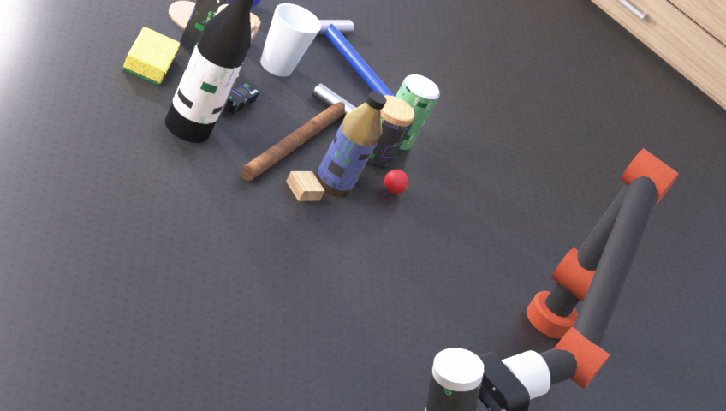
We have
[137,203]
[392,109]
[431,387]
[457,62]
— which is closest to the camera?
[431,387]

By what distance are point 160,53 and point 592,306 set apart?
0.838 m

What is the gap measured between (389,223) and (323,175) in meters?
0.133

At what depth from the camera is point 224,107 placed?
2460 mm

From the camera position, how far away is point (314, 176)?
2.379m

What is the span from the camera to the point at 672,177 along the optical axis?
2.227 m

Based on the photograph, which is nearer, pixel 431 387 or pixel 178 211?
pixel 431 387

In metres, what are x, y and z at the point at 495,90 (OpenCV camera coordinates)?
(0.259, -0.225, 2.909)

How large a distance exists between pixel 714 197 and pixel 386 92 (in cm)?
73.3

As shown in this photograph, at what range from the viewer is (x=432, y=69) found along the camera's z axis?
9.404 feet

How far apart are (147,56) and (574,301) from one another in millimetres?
791

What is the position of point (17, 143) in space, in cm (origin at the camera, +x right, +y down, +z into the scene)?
(-50.3, -9.0, 216.5)

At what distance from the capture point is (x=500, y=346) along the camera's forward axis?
2.275m

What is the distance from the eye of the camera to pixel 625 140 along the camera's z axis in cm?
297.4

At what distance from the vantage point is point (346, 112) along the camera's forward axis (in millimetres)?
2579

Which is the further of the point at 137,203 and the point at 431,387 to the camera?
the point at 137,203

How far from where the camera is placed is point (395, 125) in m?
2.468

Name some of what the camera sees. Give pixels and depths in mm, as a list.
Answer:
- ball (395,181): 2451 mm
- block (305,186): 2348 mm
